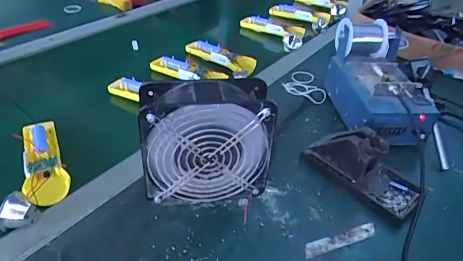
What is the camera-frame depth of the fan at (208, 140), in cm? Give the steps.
Edges: (140, 140), (274, 140)
True span across the line of sight ≈ 15.9 cm
Span in the image = 274 - 140 = 134 px
Focal length ≈ 380 px
Distance from the camera = focal length * true span / span in the image = 380 * 15.9 / 134 = 45.1 cm
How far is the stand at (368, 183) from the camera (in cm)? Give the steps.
Edges: (324, 137), (417, 205)
True span across the line of sight ≈ 15.6 cm
Span in the image = sqrt((417 - 324)^2 + (205 - 137)^2) = 115 px
Distance from the camera = focal length * true span / span in the image = 380 * 15.6 / 115 = 51.5 cm
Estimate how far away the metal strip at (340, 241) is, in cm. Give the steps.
Edges: (305, 252), (374, 228)
True span across the line of sight ≈ 8.7 cm
Span in the image = sqrt((374 - 305)^2 + (252 - 228)^2) = 73 px
Distance from the camera = focal length * true span / span in the image = 380 * 8.7 / 73 = 45.3 cm
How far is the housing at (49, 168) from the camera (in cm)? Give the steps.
Edges: (46, 121), (46, 206)
True span across the line of sight ≈ 11.3 cm
Span in the image = 206 - 121 = 85 px
Distance from the camera = focal length * true span / span in the image = 380 * 11.3 / 85 = 50.5 cm
